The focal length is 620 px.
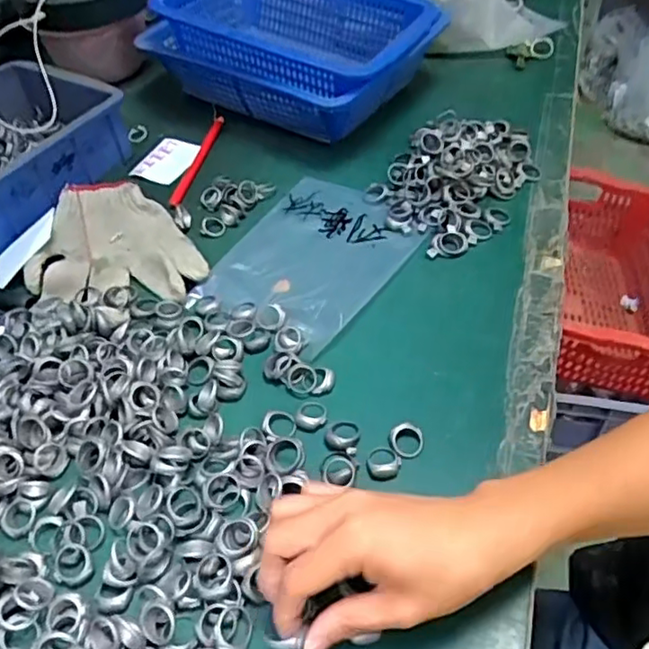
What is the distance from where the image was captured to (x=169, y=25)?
0.669 m

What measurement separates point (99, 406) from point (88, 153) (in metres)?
0.310

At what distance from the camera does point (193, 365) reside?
471 millimetres

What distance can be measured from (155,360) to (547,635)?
364 mm

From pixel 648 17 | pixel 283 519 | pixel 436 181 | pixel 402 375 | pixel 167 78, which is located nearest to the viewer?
pixel 283 519

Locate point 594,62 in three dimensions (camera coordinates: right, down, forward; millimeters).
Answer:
(910, -883, 2090)

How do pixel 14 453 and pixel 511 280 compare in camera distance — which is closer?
pixel 14 453

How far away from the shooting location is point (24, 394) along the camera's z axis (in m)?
0.441

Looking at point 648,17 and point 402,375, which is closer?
point 402,375

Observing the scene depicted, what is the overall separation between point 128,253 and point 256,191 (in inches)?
5.39

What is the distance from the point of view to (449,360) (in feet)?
1.501

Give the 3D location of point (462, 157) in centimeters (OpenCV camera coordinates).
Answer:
(12.7, -15.3, 57.0)

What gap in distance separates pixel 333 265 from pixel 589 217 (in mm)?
855

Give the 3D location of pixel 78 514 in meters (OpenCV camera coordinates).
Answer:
(-0.153, 0.118, 0.387)

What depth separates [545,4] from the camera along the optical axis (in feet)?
3.450

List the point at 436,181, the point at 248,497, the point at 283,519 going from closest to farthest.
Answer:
the point at 283,519 < the point at 248,497 < the point at 436,181

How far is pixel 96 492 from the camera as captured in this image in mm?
398

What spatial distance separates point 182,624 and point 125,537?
0.067 meters

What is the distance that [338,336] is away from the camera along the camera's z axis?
18.51 inches

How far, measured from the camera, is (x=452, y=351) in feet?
1.521

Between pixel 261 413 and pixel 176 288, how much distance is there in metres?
0.136

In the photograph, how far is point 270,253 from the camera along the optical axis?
551 millimetres

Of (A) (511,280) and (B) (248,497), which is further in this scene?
(A) (511,280)
